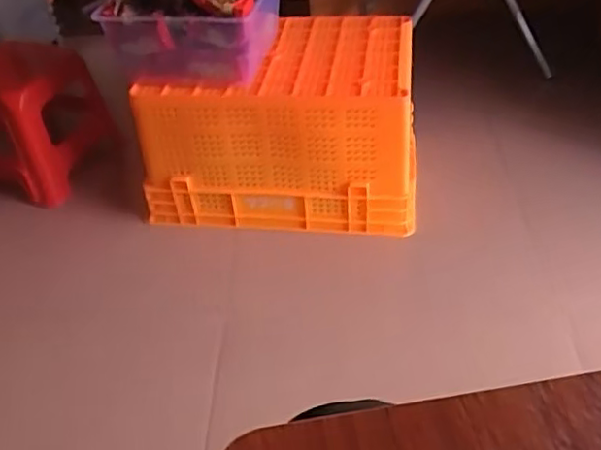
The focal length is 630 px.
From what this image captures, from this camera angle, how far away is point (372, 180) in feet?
3.96

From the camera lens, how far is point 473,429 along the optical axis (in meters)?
0.38

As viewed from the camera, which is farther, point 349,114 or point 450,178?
point 450,178

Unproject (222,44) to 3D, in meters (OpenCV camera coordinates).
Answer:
(-0.139, -0.324, 1.116)

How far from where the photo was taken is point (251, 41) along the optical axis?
3.723 feet

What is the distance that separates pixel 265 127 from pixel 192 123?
144 millimetres

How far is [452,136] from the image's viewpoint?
1465mm

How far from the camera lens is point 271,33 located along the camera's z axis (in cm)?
130.5

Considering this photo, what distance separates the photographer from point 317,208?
4.129ft

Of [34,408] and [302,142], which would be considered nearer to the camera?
[302,142]

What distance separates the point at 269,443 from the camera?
387 millimetres

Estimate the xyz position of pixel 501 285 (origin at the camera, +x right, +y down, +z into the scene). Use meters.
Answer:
(0.425, 0.127, 1.348)

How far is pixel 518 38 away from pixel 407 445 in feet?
4.83

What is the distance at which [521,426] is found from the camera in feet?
1.25

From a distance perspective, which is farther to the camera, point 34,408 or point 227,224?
point 34,408

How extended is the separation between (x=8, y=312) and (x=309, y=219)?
1.07 metres

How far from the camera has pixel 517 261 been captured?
133.1 centimetres

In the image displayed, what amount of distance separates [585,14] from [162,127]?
1.10 m

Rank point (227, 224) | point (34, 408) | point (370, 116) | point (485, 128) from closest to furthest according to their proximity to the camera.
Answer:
point (370, 116) → point (227, 224) → point (485, 128) → point (34, 408)

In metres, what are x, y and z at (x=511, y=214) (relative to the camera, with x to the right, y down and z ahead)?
(0.448, -0.023, 1.352)

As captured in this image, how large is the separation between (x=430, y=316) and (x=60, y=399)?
1.10 metres

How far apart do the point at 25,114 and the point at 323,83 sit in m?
0.67

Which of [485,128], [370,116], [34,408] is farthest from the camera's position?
[34,408]
